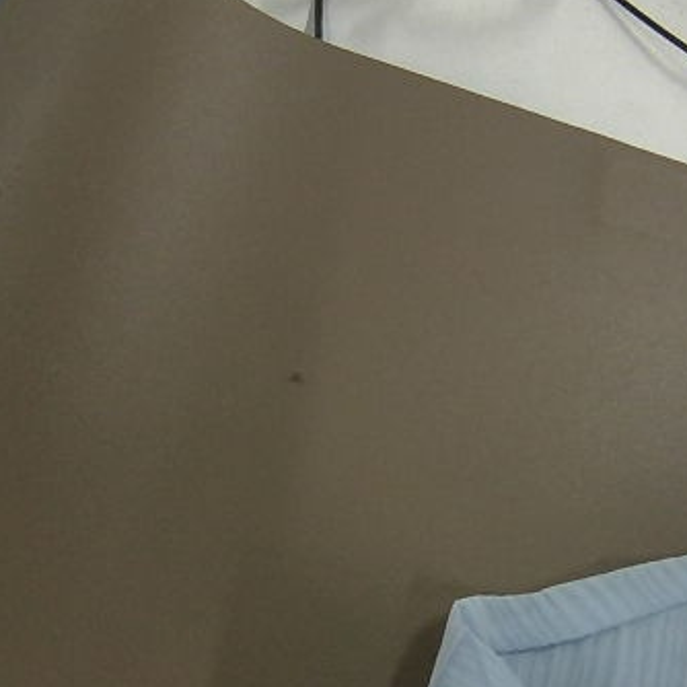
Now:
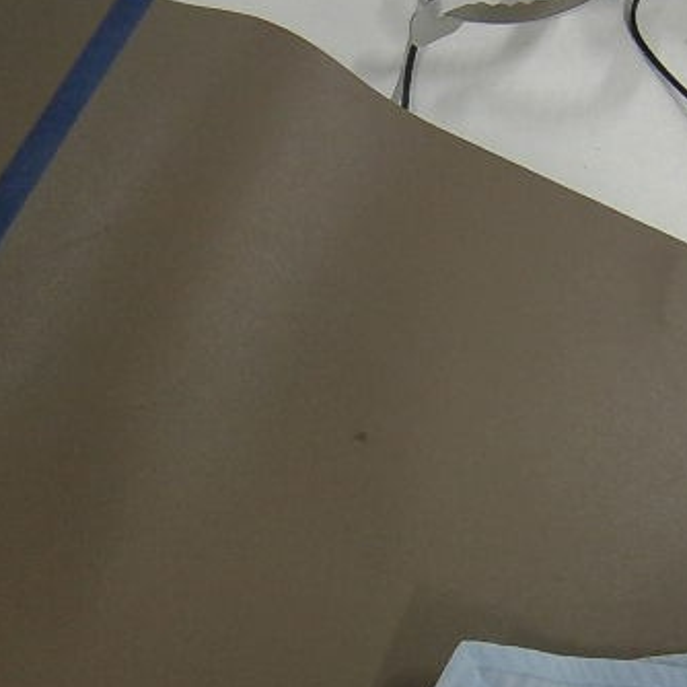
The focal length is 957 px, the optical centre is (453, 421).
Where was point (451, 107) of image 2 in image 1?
[368, 35]
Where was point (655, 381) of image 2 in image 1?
[598, 286]
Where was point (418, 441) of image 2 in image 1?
[356, 376]
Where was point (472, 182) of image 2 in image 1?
[384, 101]
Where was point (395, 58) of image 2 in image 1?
out of view
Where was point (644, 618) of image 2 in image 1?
[611, 528]
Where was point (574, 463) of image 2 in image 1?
[523, 380]
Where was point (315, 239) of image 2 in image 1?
[224, 179]
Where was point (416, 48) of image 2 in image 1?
out of view
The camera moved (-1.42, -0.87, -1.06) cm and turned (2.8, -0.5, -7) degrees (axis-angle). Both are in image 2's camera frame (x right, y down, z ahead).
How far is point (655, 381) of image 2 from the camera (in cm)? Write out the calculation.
In image 1: (598, 286)
Lens distortion: small
With the camera's turn undone = (598, 286) rotated by (-2.8, 0.5, 7) degrees = (618, 352)
Shift in x = 618 - 655 = -37 px
Pixels from centre = 618 - 453 = 165 px
Depth = (focal length × move right - pixels from centre × move ahead) / shift = (957 × (-1.42) - 165 × (-1.06)) / (-37) = (-1358.94 - (-174.9)) / (-37) = -1184.04 / (-37) = 32.0 cm
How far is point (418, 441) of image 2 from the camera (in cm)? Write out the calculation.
In image 1: (356, 376)
Lens distortion: small
With the camera's turn undone = (356, 376) rotated by (-2.8, 0.5, 7) degrees = (368, 412)
Shift in x = 368 - 418 = -50 px
Pixels from centre = 368 - 453 = -85 px
Depth = (focal length × move right - pixels from centre × move ahead) / shift = (957 × (-1.42) - (-85) × (-1.06)) / (-50) = (-1358.94 - 90.1) / (-50) = -1449.04 / (-50) = 29.0 cm
